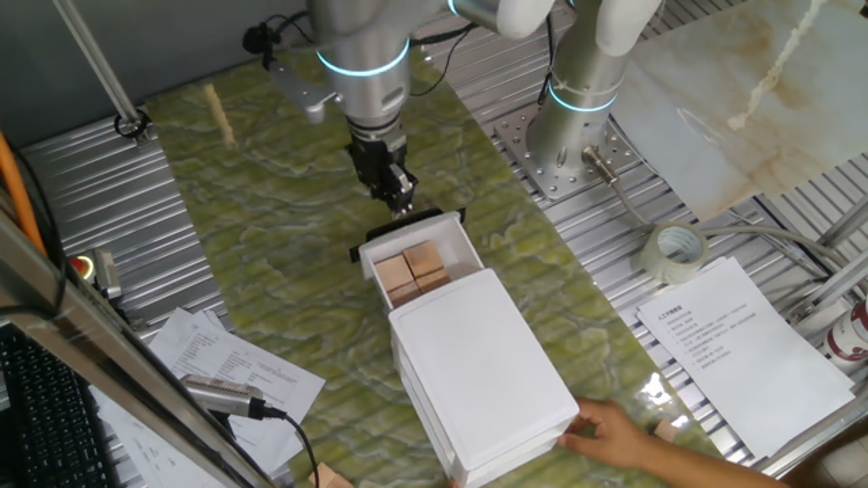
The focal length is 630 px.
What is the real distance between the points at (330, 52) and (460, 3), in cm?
14.1
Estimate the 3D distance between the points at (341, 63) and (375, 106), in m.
0.071
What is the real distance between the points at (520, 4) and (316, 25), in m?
0.200
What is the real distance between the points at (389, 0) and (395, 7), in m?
0.013
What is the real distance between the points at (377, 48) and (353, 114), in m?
0.106
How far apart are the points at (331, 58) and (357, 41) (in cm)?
4.5
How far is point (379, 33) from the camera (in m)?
0.614
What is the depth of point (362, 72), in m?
0.665
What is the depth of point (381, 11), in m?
0.595
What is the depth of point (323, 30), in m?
0.616
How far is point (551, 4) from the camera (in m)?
0.643
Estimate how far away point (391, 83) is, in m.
0.682
